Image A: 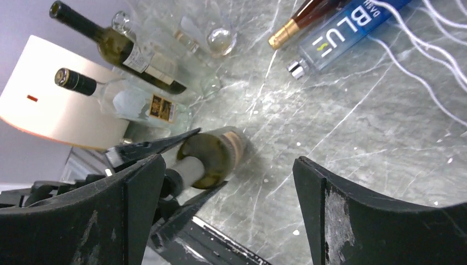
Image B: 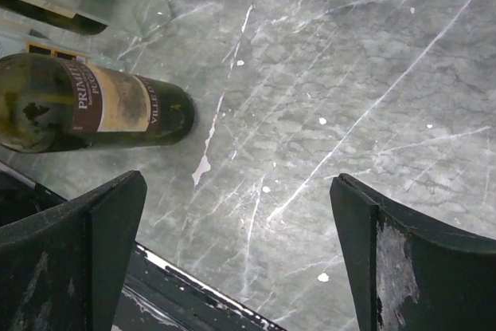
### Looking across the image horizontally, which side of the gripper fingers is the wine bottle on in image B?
left

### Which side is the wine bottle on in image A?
left

